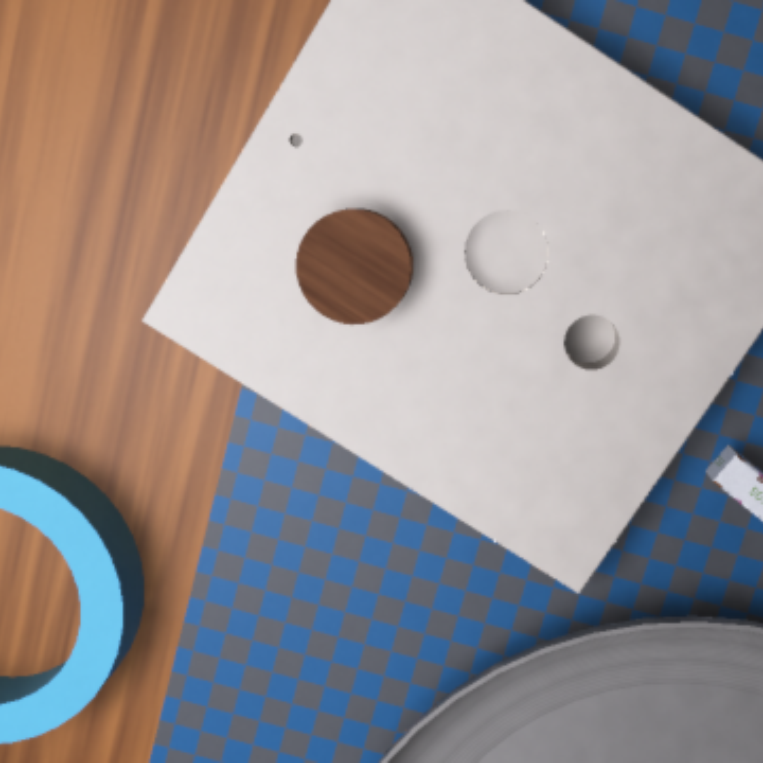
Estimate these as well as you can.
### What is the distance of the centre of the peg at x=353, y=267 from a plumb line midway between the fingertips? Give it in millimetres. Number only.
40

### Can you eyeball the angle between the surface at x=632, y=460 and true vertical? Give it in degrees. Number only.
90

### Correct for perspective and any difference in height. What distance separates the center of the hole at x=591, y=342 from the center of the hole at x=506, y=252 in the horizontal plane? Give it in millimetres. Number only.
42

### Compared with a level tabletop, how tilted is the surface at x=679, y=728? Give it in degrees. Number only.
0

